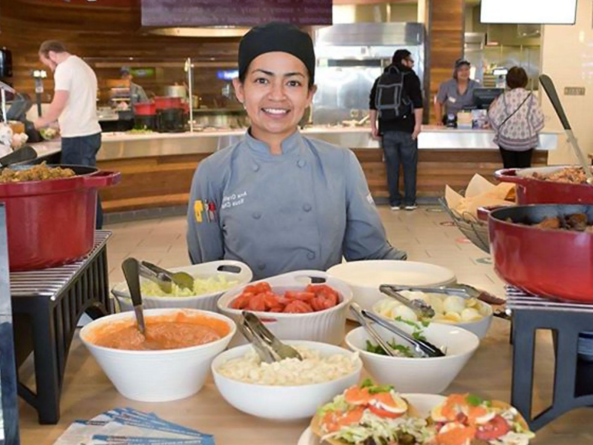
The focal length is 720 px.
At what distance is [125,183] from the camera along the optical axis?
25.3 ft

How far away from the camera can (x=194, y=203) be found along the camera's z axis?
7.14 feet

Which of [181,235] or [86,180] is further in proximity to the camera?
[181,235]

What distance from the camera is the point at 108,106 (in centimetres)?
959

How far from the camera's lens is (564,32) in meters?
10.8

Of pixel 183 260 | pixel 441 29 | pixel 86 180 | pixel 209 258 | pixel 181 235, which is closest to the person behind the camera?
pixel 86 180

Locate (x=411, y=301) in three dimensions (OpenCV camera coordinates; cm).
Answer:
(24, 17, 153)

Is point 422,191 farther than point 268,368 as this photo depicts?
Yes

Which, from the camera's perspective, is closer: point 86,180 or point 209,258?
point 86,180

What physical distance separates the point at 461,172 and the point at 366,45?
2885mm

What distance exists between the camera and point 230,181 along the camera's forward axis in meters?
2.14

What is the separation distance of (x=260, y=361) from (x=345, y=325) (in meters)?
0.43

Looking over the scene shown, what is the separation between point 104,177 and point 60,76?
5.03m

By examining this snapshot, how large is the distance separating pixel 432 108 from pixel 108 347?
32.3ft

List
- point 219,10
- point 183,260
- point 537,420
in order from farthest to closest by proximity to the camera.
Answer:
point 219,10 → point 183,260 → point 537,420

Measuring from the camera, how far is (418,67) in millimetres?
10646

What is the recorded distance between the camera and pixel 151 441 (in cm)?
115

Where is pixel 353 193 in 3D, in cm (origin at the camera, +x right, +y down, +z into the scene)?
(17, -9, 217)

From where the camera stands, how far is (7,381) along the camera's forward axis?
1072mm

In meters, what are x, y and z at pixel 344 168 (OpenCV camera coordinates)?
(0.14, -0.16, 2.16)

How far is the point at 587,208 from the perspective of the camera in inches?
53.8

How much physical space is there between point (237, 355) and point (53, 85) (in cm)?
980

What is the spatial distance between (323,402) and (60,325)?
1.70ft
